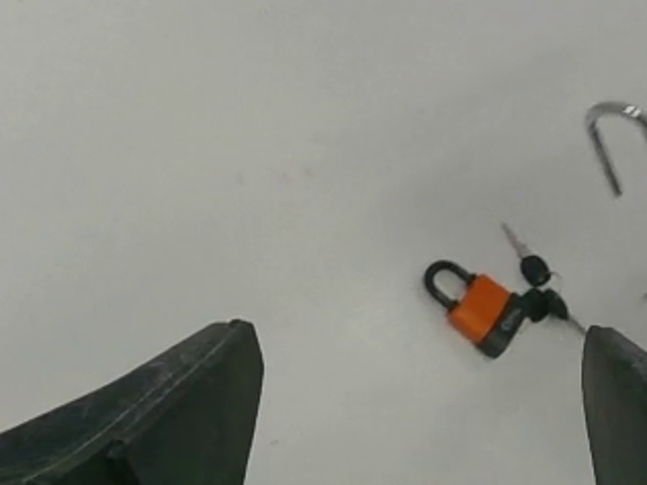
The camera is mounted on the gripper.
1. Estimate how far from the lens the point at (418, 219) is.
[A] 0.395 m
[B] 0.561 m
B
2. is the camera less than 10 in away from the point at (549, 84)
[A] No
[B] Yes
A
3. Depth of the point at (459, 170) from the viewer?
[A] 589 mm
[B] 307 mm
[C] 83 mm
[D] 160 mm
A
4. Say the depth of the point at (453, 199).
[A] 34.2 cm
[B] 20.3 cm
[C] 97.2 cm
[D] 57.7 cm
D
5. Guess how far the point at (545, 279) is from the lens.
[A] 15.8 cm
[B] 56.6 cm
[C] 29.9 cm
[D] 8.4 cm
B
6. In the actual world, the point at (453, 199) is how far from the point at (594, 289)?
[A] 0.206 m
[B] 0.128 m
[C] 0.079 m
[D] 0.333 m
B
